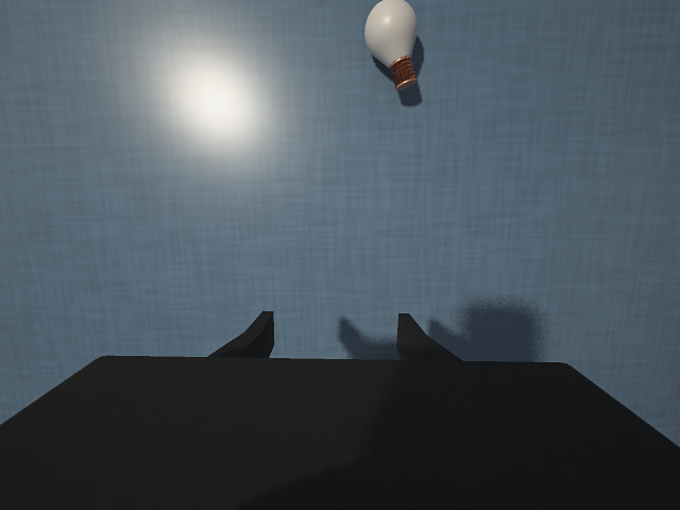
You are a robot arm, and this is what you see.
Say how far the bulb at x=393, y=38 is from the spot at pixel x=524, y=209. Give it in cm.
About 14.2 cm, straight-line.

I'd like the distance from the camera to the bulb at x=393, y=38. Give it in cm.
17.5 cm, roughly.

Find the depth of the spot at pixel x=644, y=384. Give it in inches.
Depth: 9.4 in.

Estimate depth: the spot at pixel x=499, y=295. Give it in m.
Estimated at 0.228 m.

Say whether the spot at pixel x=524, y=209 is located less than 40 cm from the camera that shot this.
yes

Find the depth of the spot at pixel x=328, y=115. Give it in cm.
I'd estimate 20.8 cm.

